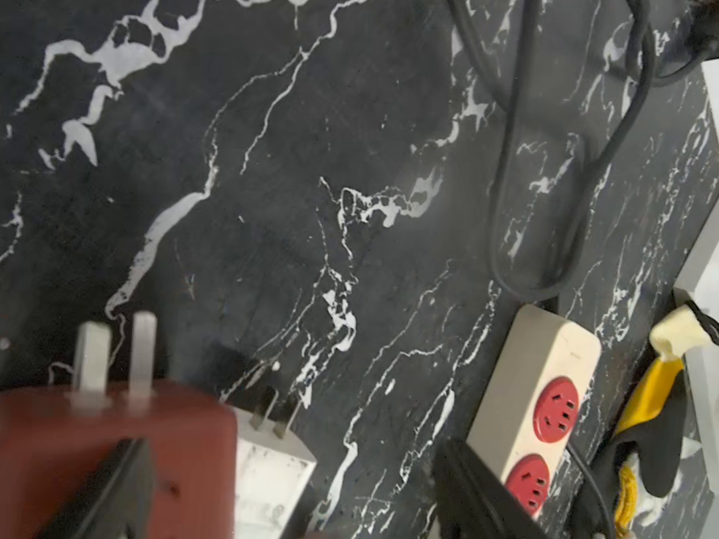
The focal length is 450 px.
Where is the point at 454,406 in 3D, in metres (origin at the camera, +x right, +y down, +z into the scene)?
(0.052, 0.073, 0.282)

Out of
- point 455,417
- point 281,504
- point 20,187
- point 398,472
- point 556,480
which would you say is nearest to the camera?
point 20,187

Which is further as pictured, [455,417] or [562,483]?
[562,483]

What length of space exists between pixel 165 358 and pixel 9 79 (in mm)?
95

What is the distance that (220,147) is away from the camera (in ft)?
0.480

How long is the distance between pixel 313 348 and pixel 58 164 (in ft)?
0.397

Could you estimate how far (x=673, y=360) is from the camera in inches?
18.16

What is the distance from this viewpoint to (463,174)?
0.235 m

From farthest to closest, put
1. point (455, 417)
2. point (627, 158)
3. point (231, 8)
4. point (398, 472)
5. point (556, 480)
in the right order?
point (556, 480)
point (627, 158)
point (455, 417)
point (398, 472)
point (231, 8)

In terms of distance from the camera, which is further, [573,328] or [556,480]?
[556,480]

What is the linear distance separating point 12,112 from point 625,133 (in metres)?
0.342

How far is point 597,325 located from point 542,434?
137mm

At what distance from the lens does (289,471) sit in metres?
0.171

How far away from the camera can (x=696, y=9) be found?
0.370 meters

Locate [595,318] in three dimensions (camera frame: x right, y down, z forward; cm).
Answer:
(17.6, 3.2, 37.9)

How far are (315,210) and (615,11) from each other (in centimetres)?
24.8

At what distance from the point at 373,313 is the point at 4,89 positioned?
0.540 feet

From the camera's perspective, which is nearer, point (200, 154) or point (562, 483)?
point (200, 154)

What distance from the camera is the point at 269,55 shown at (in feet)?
0.489

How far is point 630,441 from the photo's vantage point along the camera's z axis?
1.487ft

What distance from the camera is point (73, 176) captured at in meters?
0.119

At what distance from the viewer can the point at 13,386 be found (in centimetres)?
12.4

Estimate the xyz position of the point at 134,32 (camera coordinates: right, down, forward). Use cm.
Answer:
(-6.8, -6.7, 11.9)
